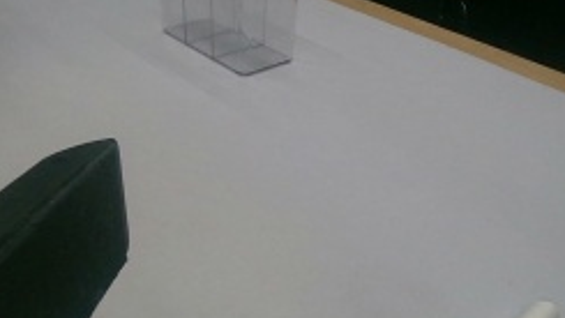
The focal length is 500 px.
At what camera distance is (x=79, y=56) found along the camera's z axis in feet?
1.392

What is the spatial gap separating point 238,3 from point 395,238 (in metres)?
0.220

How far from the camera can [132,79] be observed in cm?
39.5

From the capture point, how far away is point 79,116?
1.127ft

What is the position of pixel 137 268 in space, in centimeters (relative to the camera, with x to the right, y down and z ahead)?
(-6.7, 5.0, 23.8)

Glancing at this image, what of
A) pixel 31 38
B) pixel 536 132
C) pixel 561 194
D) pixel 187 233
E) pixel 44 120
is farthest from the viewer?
pixel 31 38

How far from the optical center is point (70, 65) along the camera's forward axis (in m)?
0.407

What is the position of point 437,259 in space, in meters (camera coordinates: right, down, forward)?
(0.079, 0.051, 0.257)

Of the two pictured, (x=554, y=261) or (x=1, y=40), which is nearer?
(x=554, y=261)

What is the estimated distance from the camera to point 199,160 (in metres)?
0.312

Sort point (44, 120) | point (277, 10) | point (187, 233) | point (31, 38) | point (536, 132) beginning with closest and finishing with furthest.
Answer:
1. point (187, 233)
2. point (44, 120)
3. point (536, 132)
4. point (277, 10)
5. point (31, 38)

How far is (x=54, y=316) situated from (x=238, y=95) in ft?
1.074

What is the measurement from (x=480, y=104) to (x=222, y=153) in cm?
22.0

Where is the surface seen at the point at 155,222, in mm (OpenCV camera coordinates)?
(-65, 32, 265)

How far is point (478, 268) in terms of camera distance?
0.829 ft

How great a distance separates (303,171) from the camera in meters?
0.311

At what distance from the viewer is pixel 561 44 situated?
176.8cm

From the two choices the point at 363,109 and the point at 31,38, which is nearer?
the point at 363,109

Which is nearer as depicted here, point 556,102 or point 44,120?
point 44,120

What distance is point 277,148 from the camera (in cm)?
33.0

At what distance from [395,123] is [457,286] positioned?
0.503ft

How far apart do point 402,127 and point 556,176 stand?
10.7 cm

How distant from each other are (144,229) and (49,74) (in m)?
0.199
